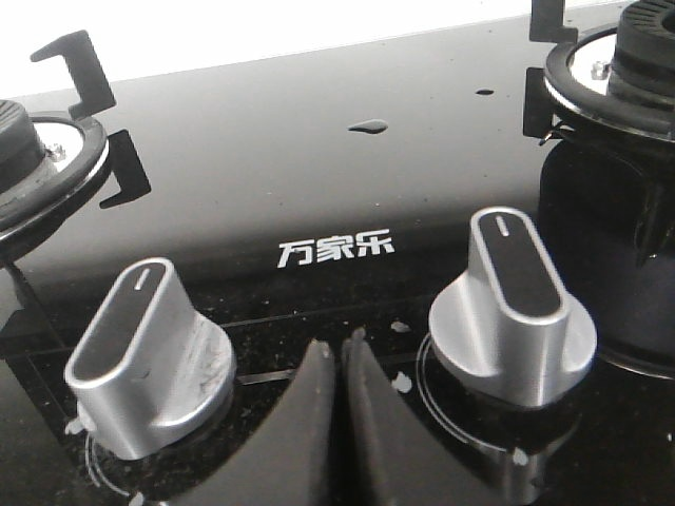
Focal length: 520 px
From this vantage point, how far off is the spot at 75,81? Roughly 34.4 cm.
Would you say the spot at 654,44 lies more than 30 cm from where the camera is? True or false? false
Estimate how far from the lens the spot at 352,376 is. Maybe 9.0 cm.
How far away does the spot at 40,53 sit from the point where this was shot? Depth: 32.0 cm.
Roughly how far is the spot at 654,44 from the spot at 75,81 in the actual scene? That's roughly 33.4 cm.
